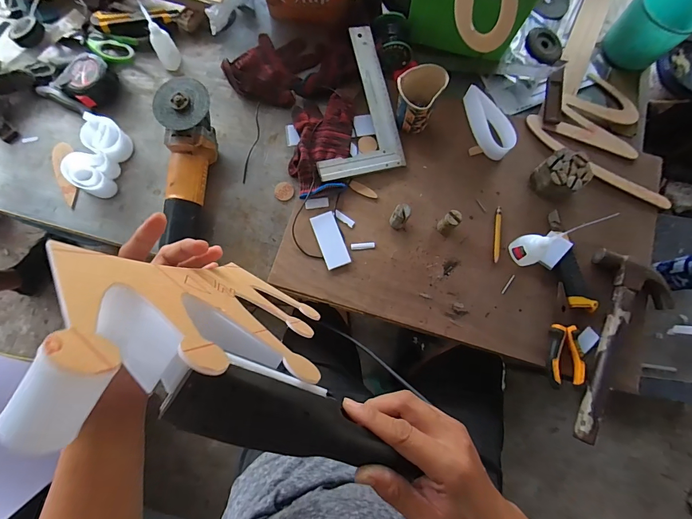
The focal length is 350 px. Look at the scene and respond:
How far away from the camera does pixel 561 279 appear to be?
1.833ft

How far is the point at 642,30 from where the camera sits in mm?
594

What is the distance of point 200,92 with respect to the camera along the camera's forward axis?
541 mm

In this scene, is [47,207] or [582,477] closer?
[47,207]

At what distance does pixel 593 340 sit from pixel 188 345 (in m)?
0.591

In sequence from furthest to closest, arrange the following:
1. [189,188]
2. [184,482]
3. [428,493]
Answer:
[184,482], [189,188], [428,493]

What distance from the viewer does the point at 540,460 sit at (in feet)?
4.086

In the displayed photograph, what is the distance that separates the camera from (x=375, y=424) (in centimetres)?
26.9

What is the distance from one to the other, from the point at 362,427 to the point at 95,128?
0.629 metres

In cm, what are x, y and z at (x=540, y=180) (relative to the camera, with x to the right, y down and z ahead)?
(32.1, -13.0, 57.6)

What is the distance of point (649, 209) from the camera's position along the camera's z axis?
0.591 m

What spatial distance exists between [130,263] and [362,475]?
0.763 feet

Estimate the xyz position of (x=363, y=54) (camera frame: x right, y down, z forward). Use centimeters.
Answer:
(3.0, -35.6, 60.6)

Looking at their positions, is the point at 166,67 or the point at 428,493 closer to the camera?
the point at 428,493

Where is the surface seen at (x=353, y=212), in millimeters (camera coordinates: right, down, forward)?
(12, -79, 582)

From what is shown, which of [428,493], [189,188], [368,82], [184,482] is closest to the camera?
[428,493]

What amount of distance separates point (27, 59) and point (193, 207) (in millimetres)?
444

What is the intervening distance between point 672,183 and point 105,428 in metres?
1.755

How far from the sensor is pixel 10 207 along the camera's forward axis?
0.582 m

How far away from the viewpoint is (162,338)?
0.707 ft

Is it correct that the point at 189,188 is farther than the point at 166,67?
No

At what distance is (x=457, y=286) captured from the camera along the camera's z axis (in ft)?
1.858

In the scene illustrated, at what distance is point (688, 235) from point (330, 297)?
0.824 meters
